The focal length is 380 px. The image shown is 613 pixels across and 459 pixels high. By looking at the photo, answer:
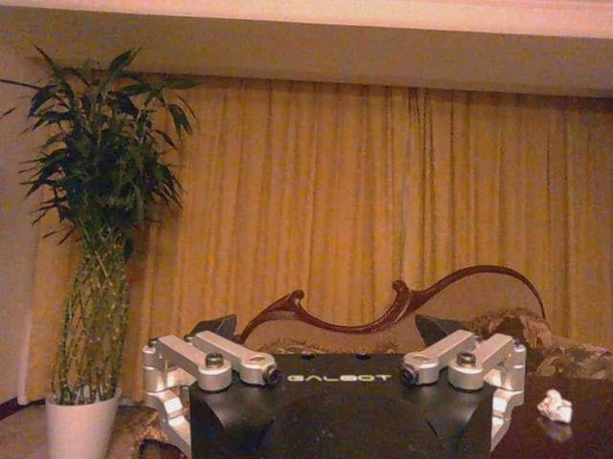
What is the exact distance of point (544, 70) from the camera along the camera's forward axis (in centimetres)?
228.8

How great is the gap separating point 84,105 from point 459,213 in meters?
2.391

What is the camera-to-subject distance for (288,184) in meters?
2.632

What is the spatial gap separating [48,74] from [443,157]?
279.4 centimetres

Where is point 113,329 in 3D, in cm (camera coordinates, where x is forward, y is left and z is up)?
(196.6, 102.1, -50.2)

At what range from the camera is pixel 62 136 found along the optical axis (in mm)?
1779

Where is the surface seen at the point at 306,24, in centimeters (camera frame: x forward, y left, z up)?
(191.0, 1.0, 107.2)

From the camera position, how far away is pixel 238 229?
2.607 meters

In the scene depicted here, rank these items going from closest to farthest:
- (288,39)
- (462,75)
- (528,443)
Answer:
(528,443) < (288,39) < (462,75)

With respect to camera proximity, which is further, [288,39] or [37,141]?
[37,141]

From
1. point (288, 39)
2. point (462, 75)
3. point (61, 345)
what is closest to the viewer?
point (61, 345)

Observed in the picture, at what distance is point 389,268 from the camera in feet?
8.465

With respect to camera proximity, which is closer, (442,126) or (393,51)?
(393,51)

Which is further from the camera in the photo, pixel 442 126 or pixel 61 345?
pixel 442 126

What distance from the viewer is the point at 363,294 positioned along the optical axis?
2609mm

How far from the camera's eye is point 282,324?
79.16 inches

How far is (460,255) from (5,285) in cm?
295.6

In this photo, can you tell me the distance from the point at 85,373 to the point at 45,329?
0.863m

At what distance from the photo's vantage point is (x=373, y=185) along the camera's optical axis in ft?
8.651

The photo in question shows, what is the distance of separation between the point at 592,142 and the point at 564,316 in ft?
4.203

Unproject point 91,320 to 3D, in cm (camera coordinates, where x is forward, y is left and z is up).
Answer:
(187.5, 108.5, -43.6)

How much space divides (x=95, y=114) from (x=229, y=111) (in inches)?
37.85

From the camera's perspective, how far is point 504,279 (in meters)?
2.066
